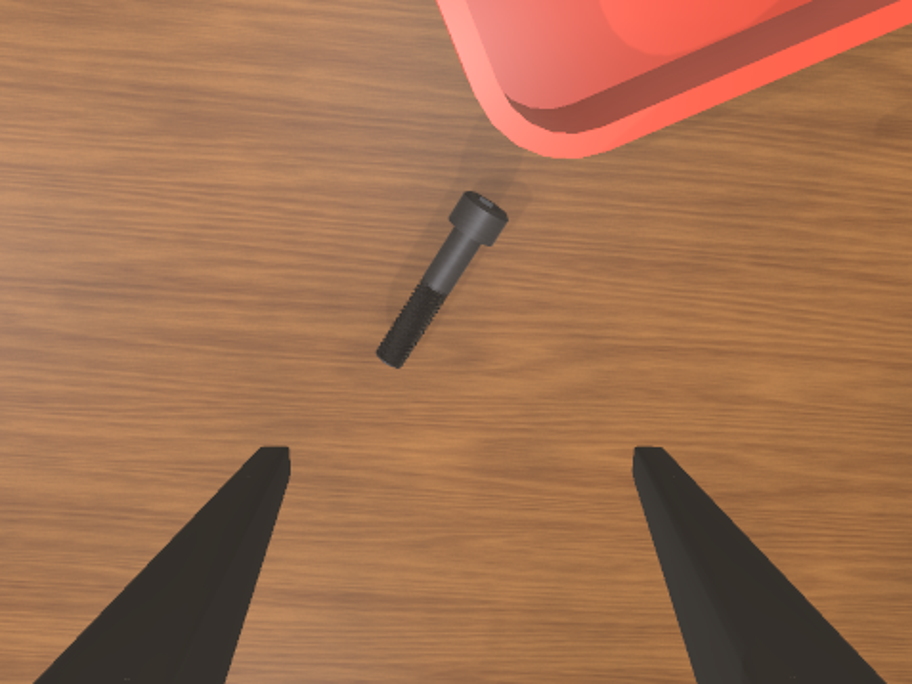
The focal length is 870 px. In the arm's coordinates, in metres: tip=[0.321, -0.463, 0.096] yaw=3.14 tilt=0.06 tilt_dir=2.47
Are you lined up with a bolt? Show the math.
Bolt: pixel (442, 274)
Where the gripper would land: (445, 275)
Gap right in the picture ≈ -0.001 m
Gap up in the picture ≈ 0.000 m
Picture right, in the arm's axes = (cos(yaw), sin(yaw)) = (cos(3.14), sin(3.14)) = (-1.000, 0.002)
Picture up, in the arm's axes = (-sin(yaw), cos(yaw)) = (-0.002, -1.000)
Move = gap right · picture right + gap up · picture up = -0.001 · (-1.000, 0.002) + 0.000 · (-0.002, -1.000) = (0.001, 0.000) m
New position = tip + move = (0.321, -0.463) + (0.001, 0.000) = (0.322, -0.463) m
Length of the move = √(0.001² + 0.000²) = 0.001 m
Lined up (within 0.02 m)? 0.001 < 0.02, so yes
